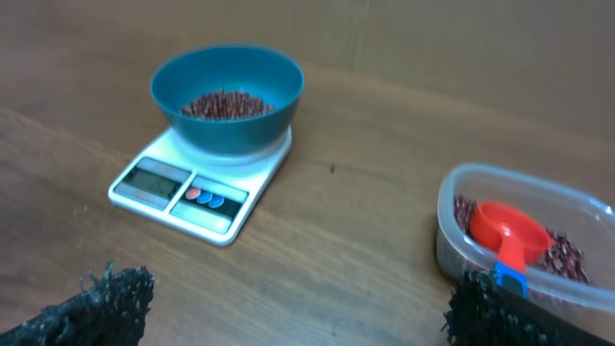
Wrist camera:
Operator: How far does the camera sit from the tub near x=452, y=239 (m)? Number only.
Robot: 0.259
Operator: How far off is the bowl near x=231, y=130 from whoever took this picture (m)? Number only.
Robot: 0.300
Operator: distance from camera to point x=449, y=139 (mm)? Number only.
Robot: 467
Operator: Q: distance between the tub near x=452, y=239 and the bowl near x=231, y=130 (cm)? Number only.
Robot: 22.0
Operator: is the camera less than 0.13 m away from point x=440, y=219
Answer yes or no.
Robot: No
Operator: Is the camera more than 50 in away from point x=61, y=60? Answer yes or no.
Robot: No
